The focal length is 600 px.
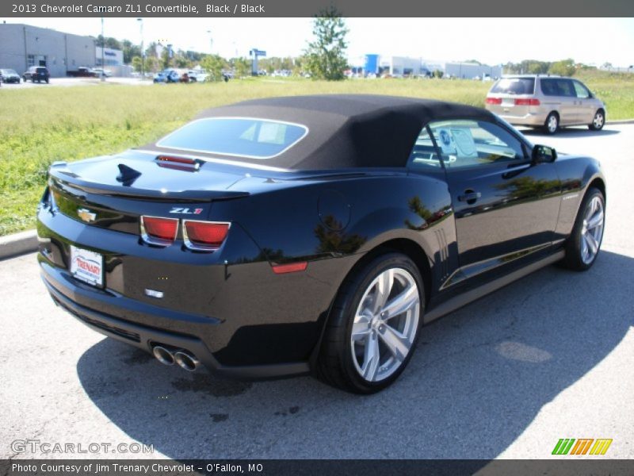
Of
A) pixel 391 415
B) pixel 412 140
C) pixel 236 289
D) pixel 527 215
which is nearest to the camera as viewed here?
pixel 236 289

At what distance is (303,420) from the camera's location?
2.98 metres

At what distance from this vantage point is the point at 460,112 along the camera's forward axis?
13.4 ft

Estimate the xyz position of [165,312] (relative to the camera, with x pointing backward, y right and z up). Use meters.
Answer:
(-2.65, -0.67, -0.33)

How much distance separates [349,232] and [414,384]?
103 centimetres

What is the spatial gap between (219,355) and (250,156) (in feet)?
3.91

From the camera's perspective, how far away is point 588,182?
510cm

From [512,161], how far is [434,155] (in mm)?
931

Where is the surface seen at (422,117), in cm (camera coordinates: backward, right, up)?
(-376, 66, 76)

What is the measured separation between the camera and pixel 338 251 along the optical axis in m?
2.85

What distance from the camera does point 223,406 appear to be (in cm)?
308

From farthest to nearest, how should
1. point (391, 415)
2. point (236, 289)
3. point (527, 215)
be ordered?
1. point (527, 215)
2. point (391, 415)
3. point (236, 289)

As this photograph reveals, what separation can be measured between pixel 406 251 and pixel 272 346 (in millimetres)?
1051

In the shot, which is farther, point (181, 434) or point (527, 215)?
point (527, 215)

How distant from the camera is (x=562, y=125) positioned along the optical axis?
18.4 metres

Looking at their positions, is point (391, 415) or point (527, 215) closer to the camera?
point (391, 415)

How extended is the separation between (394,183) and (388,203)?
0.16 meters

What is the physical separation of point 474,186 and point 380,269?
1.15m

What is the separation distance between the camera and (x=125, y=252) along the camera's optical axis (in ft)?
8.87

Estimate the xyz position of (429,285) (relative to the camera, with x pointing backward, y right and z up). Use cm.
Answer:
(-354, 66, -28)

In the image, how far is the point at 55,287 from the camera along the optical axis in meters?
3.14

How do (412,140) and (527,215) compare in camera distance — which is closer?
(412,140)

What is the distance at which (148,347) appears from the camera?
2732mm
